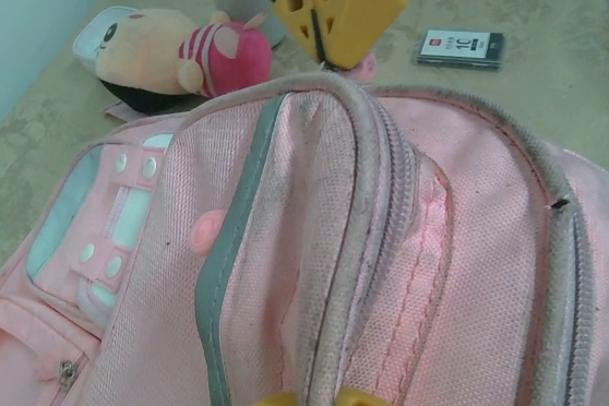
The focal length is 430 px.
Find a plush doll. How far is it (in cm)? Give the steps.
Pixel: (156, 60)
Edges: (97, 75), (259, 31)
Size in the image = √((259 − 97)² + (75 − 31)²) = 168 px
Physical size ≈ 16.9 cm
Distance from the camera = focal length × physical size / size in the image = 430 × 16.9 / 168 = 43.3 cm
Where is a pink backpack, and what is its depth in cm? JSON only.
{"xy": [406, 250], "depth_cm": 11.4}
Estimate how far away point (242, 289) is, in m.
0.135
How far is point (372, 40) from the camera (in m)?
0.179
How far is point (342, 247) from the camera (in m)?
0.094
